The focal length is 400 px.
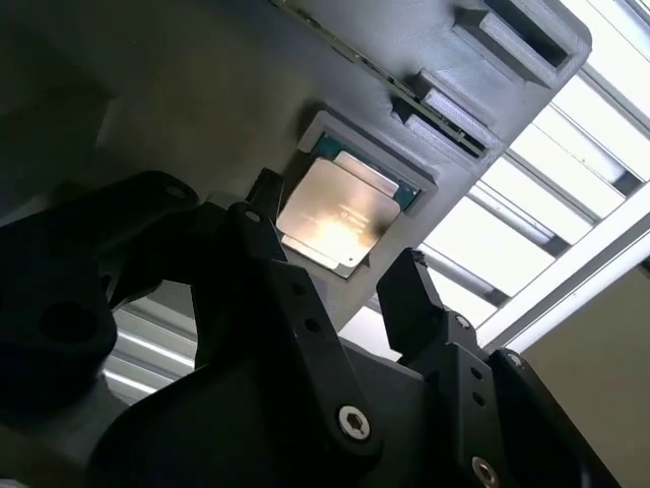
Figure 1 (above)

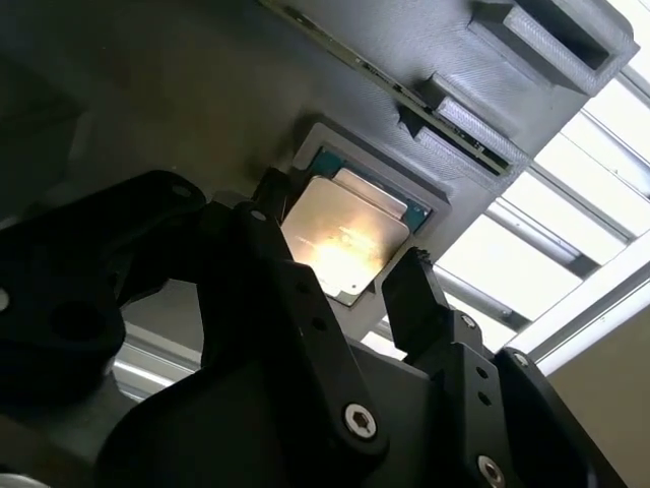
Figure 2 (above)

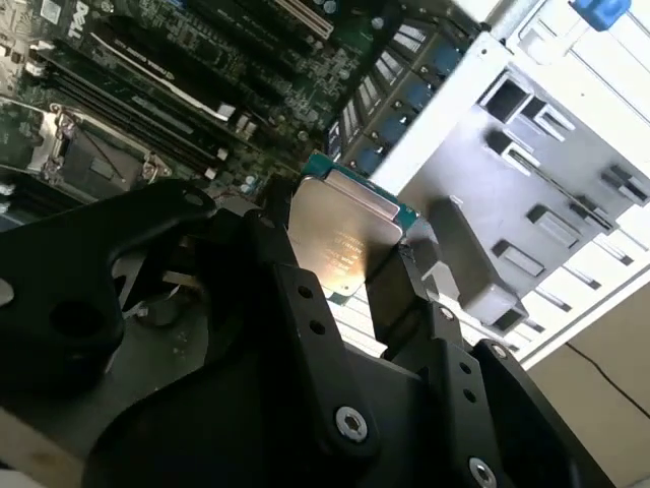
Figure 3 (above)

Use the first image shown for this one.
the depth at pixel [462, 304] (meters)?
~0.219 m
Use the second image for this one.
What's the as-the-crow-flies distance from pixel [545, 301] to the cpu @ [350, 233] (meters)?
~0.109 m
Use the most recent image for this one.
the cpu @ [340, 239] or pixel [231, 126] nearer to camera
the cpu @ [340, 239]
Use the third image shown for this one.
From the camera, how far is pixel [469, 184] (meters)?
~0.372 m
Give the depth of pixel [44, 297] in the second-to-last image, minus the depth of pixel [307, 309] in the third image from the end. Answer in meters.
-0.021 m
